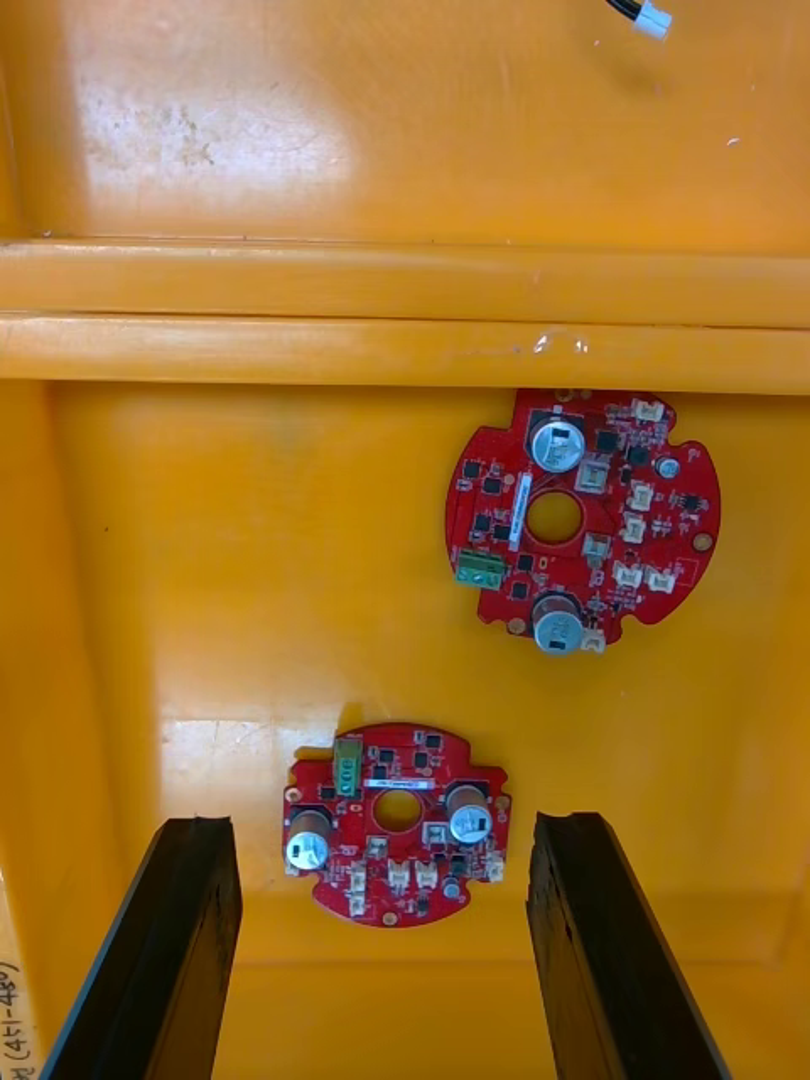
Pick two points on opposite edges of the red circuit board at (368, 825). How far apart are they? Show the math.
Actual size ≈ 9.2 cm
Edges: (284, 825), (508, 825)
Apparent size = 508 - 284 = 224 px
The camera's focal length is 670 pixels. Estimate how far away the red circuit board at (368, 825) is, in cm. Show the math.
Distance = focal length × actual size / apparent size = 670 × 9.2 / 224 = 27.5 cm
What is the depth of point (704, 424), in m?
0.23
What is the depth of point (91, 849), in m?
0.26
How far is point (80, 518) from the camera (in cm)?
23.5
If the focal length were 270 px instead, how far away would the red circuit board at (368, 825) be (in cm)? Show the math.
Distance = focal length × actual size / apparent size = 270 × 9.2 / 224 = 11.1 cm
